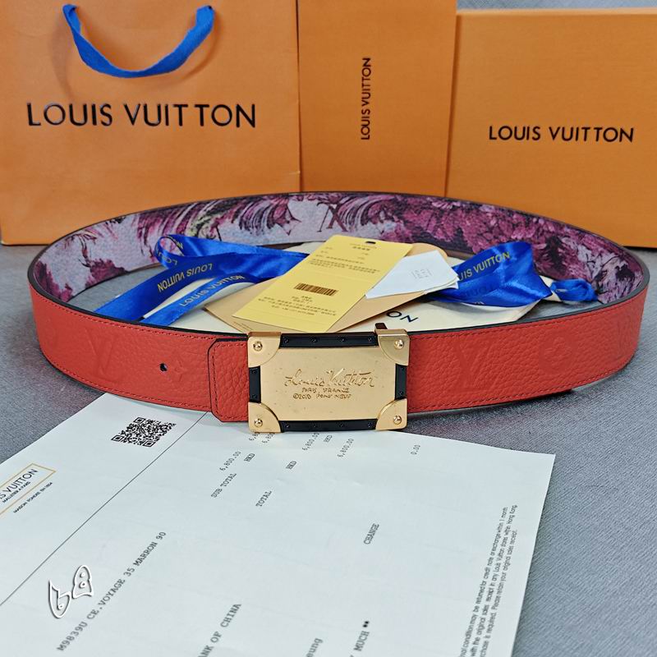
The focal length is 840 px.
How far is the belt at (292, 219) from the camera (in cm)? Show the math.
Endpoints: (30, 307), (650, 284)
Physical size: about 36.6 cm
Size in pixels = sqrt((650 - 30)^2 + (307 - 284)^2) = 620 px
Distance = focal length * physical size / size in pixels = 840 * 36.6 / 620 = 49.6 cm
